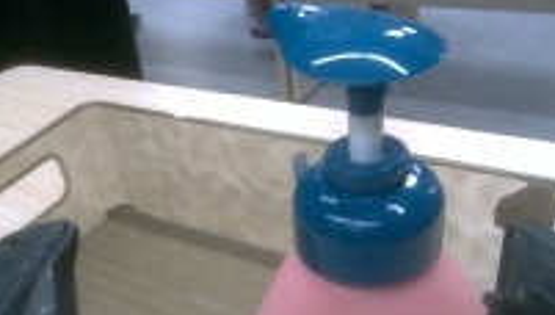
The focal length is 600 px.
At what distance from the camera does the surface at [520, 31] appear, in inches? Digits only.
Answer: 86.4
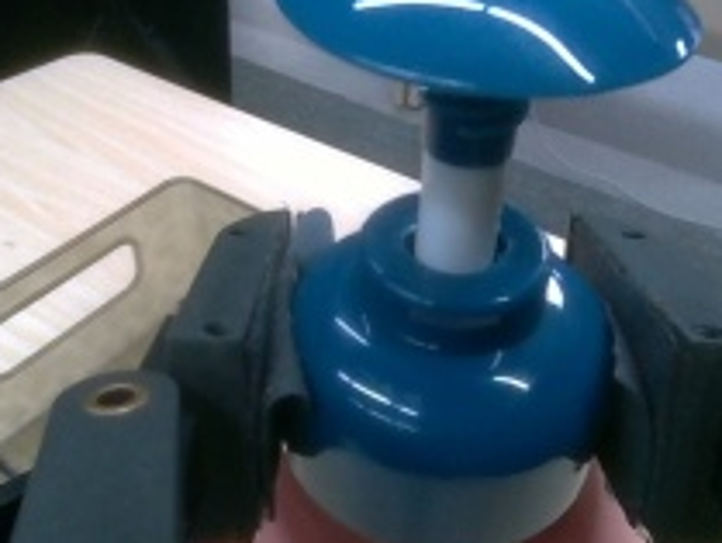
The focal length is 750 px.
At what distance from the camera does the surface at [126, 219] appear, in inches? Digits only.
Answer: 13.4
